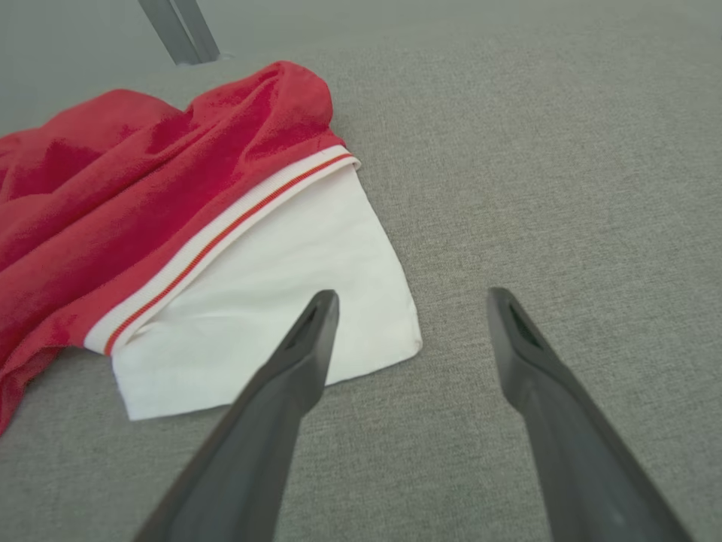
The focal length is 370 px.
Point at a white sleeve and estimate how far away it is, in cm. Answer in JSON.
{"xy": [264, 302], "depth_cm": 17.0}
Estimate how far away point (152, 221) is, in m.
0.172
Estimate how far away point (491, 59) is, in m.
0.284
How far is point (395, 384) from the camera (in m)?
0.159
